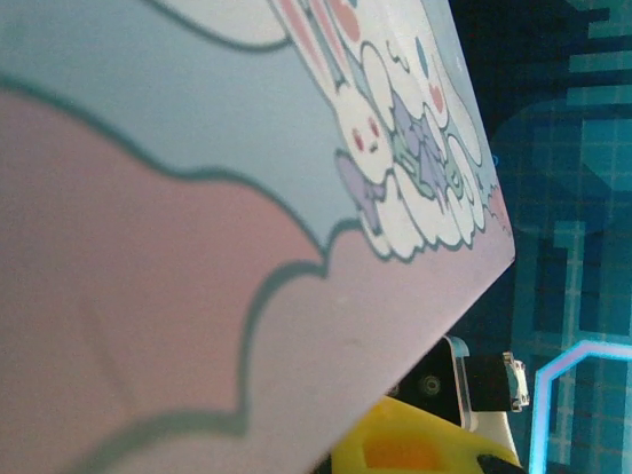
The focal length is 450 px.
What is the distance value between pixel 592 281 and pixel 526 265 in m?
0.076

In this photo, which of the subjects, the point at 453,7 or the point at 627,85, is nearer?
the point at 627,85

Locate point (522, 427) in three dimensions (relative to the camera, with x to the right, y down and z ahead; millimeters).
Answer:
(260, 240, 565)

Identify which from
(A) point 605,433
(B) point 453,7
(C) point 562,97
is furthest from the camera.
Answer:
(B) point 453,7

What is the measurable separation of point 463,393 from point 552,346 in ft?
1.488

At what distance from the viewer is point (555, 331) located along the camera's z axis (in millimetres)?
563

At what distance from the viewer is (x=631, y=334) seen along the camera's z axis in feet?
1.760

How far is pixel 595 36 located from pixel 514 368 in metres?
0.566

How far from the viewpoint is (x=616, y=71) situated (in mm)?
564

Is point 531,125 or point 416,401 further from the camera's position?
point 531,125

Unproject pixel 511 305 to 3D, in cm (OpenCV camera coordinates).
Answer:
(25.2, 8.8, 58.2)

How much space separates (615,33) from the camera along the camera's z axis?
1.862 ft

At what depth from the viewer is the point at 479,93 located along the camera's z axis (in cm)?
61.8

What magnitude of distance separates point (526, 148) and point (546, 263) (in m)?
0.153

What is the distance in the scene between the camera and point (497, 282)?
59.3 centimetres

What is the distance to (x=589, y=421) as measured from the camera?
1.779ft

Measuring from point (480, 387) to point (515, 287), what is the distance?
44.3 centimetres

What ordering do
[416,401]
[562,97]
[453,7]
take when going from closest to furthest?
[416,401]
[562,97]
[453,7]

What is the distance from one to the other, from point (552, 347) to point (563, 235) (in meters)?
0.141

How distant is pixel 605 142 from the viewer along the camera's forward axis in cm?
56.2

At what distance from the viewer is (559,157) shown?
57.8 centimetres

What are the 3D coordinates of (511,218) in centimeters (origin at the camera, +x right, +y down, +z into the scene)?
(25.6, -2.5, 59.3)
